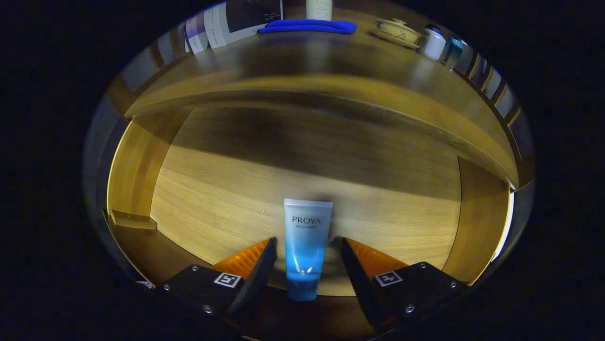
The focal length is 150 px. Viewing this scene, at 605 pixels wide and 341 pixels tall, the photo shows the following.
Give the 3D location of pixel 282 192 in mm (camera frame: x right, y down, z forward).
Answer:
(-24, 18, 157)

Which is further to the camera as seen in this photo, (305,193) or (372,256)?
(305,193)

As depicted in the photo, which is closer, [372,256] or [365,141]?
[372,256]

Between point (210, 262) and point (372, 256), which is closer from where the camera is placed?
point (372, 256)

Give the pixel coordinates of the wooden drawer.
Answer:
[137, 165]

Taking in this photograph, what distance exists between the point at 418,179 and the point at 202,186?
0.887ft

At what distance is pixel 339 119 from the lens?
0.185 metres

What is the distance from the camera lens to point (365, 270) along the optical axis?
0.268 feet

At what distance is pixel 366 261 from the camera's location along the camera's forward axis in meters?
0.093

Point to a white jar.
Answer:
(432, 41)

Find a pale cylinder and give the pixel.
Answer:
(318, 9)

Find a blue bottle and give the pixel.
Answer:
[453, 51]

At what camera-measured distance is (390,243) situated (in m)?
0.139

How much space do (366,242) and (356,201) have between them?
0.169 ft

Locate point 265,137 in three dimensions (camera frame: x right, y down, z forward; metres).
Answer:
(-0.049, -0.054, 0.176)

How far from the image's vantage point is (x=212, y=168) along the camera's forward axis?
0.164m

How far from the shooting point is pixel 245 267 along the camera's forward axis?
0.287ft

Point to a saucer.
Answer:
[408,44]

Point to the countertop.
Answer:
(331,70)

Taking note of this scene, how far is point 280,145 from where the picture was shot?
17.3 centimetres

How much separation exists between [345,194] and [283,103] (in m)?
0.162

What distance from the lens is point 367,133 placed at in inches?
7.06

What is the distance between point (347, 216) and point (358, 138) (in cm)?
10.6
